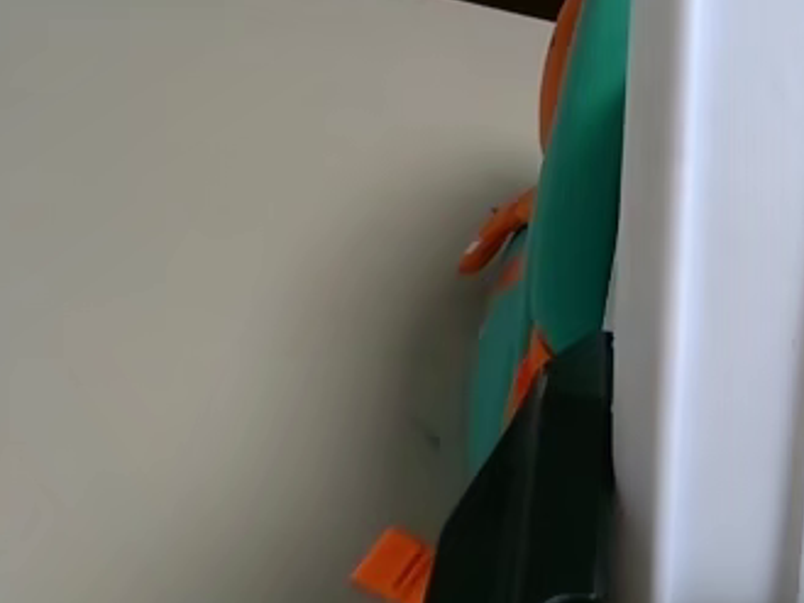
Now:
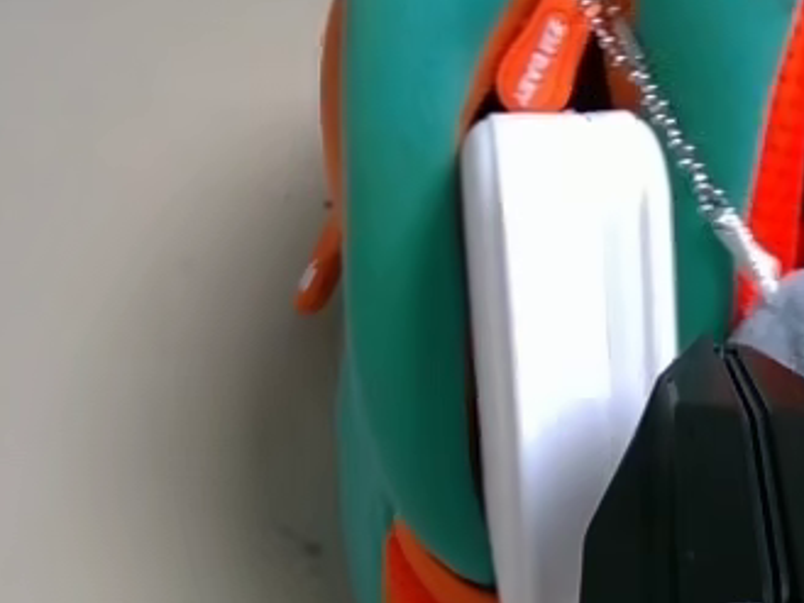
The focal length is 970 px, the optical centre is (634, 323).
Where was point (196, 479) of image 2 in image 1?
[355, 358]
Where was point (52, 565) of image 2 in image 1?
[227, 389]
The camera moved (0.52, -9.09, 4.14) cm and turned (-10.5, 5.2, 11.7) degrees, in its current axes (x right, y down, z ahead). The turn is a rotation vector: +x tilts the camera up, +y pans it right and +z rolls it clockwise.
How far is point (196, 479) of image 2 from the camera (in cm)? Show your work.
Same point in image 1: (355, 358)
Lens distortion: small
Corrected for the turn = (355, 358) rotated by (10.5, -5.2, -11.7) degrees = (251, 246)
Disparity in y = 246 − 479 = -233 px
Pixels from centre = 246 − 323 = -77 px
Depth = (focal length × move down − pixels from centre × move ahead) ÷ disparity = (970 × (-9.09) − (-77) × 4.14) ÷ (-233) = (-8817.3 − (-318.78)) ÷ (-233) = -8498.52 ÷ (-233) = 36.5 cm
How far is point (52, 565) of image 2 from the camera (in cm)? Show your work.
Same point in image 1: (227, 389)
Lens distortion: small
Corrected for the turn = (227, 389) rotated by (10.5, -5.2, -11.7) degrees = (126, 305)
Disparity in y = 305 − 565 = -260 px
Pixels from centre = 305 − 323 = -18 px
Depth = (focal length × move down − pixels from centre × move ahead) ÷ disparity = (970 × (-9.09) − (-18) × 4.14) ÷ (-260) = (-8817.3 − (-74.52)) ÷ (-260) = -8742.78 ÷ (-260) = 33.6 cm
